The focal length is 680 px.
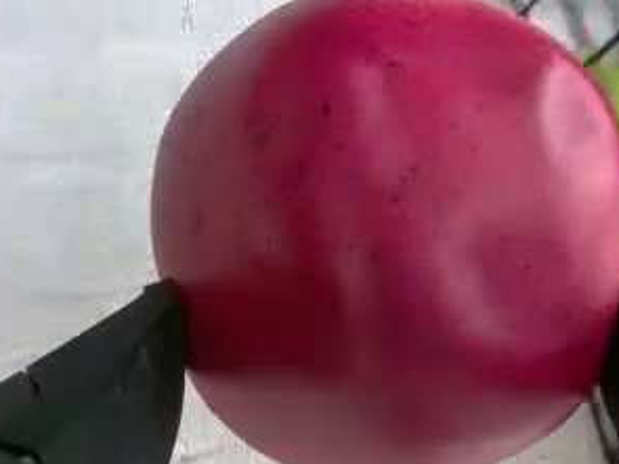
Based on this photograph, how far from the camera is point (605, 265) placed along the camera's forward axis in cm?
8.6

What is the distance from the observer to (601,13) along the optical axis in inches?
10.74

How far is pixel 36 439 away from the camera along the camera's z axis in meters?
0.064

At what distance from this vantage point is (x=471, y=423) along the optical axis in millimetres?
87

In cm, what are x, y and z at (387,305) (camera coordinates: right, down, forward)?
(0.9, 0.9, 8.2)

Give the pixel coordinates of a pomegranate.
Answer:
(391,242)

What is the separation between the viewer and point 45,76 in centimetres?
19.8

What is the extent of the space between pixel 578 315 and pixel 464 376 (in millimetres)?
17

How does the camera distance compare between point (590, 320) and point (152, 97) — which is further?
point (152, 97)

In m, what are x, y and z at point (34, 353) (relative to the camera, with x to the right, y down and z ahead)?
(-0.070, 0.031, 0.179)

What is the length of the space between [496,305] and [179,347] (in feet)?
0.145

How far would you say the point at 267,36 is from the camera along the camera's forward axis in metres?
0.091

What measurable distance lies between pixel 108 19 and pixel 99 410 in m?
0.161

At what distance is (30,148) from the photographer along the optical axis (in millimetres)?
192

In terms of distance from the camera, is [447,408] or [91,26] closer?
[447,408]

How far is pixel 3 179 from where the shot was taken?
0.615ft

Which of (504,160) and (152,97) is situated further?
(152,97)
